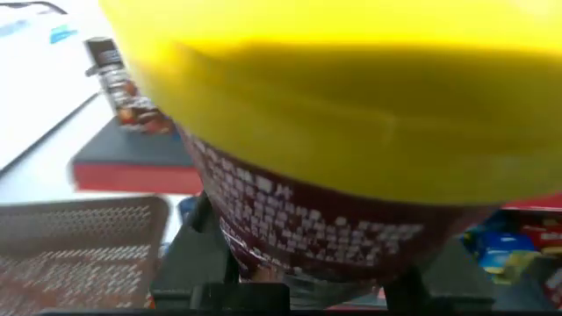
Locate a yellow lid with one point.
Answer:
[352, 104]

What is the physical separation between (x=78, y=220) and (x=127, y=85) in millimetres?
213

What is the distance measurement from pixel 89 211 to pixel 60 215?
43 mm

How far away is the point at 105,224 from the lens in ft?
1.41

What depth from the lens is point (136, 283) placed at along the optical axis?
39.7cm

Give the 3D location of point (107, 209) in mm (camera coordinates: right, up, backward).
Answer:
(-254, -69, -423)

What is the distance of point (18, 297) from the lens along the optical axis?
0.39 metres

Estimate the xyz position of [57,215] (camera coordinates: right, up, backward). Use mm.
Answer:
(-328, -78, -423)

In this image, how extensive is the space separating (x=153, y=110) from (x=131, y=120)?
0.05m

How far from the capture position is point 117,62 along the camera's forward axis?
412 millimetres

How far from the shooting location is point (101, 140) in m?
0.43

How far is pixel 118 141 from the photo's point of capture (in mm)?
430

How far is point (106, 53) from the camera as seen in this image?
0.41 m

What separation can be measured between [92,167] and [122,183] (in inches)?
1.84

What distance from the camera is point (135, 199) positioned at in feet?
1.37
